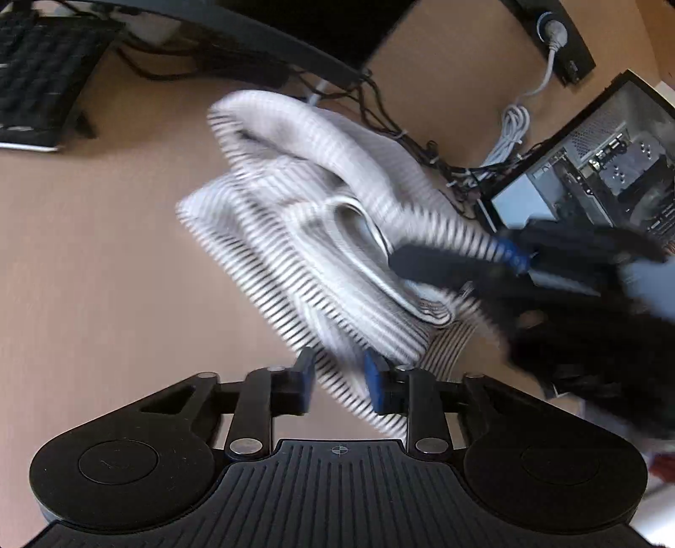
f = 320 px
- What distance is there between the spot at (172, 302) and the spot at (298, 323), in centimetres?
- about 7.1 centimetres
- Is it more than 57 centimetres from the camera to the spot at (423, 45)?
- no
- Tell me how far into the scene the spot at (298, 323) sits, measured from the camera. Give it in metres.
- about 0.158 metres
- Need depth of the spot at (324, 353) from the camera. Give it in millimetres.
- about 153 millimetres
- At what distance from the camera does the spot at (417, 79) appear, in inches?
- about 15.1 inches
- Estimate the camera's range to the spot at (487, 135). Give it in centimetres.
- about 48.4 centimetres
